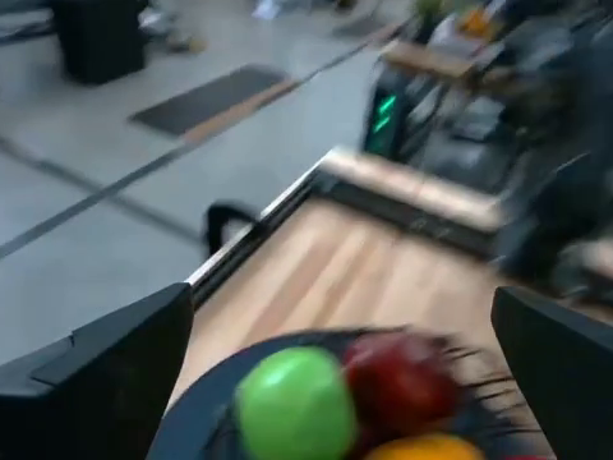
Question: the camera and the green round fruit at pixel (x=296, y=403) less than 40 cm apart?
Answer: Yes

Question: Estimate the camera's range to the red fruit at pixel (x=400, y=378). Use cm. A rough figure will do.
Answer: 29 cm

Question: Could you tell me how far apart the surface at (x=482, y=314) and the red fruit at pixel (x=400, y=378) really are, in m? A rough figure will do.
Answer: 0.29 m

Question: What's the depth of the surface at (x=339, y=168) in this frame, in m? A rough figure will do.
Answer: 0.76 m

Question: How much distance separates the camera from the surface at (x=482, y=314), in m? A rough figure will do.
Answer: 0.53 m

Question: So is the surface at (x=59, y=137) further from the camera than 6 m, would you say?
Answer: No

